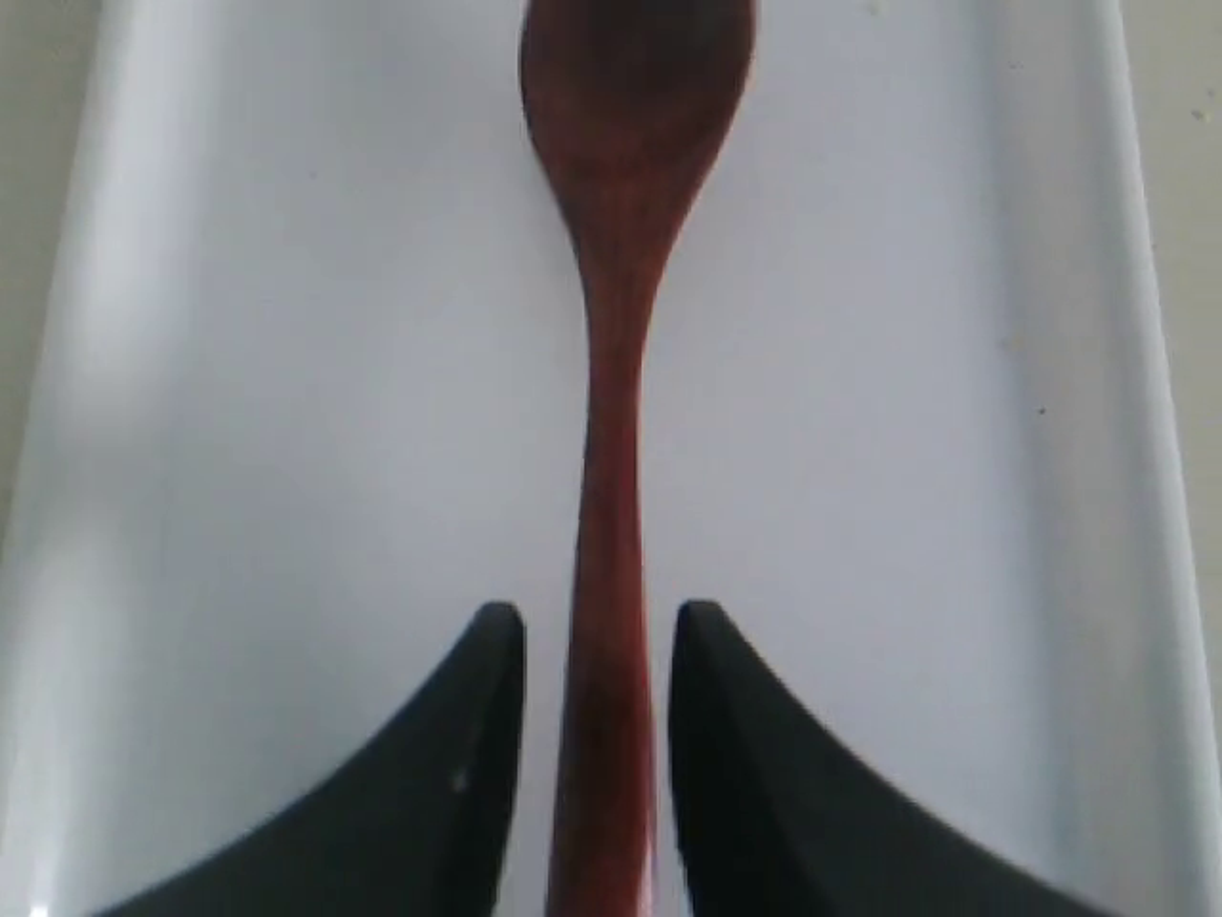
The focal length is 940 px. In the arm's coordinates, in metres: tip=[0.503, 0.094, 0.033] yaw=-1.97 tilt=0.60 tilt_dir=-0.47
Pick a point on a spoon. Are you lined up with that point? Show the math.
Spoon: at (631, 81)
Going straight down, the gripper lands at: (587, 661)
Offset right in the picture ≈ 0.004 m
Offset up in the picture ≈ 0.098 m
Picture right, in the arm's axes = (cos(yaw), sin(yaw)) = (cos(-1.97), sin(-1.97)) = (-0.389, -0.921)
Picture up, in the arm's axes = (-sin(yaw), cos(yaw)) = (0.921, -0.389)
Move = offset right · picture right + offset up · picture up = 0.004 · (-0.389, -0.921) + 0.098 · (0.921, -0.389) = (0.089, -0.042) m
New position = tip + move = (0.503, 0.094) + (0.089, -0.042) = (0.592, 0.052) m
Length of the move = √(0.089² + (-0.042)²) = 0.098 m
Lined up (within 0.02 m)? 0.098 ≥ 0.02, so no
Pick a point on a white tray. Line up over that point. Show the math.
White tray: at (302, 447)
Going straight down, the gripper lands at: (587, 661)
Offset right in the picture ≈ -0.050 m
Offset up in the picture ≈ 0.035 m
Picture right, in the arm's axes = (cos(yaw), sin(yaw)) = (cos(-1.97), sin(-1.97)) = (-0.389, -0.921)
Picture up, in the arm's axes = (-sin(yaw), cos(yaw)) = (0.921, -0.389)
Move = offset right · picture right + offset up · picture up = -0.050 · (-0.389, -0.921) + 0.035 · (0.921, -0.389) = (0.052, 0.032) m
New position = tip + move = (0.503, 0.094) + (0.052, 0.032) = (0.555, 0.126) m
Length of the move = √(0.052² + 0.032²) = 0.061 m
Lined up to begin with (within 0.02 m)? 0.061 ≥ 0.02, so no
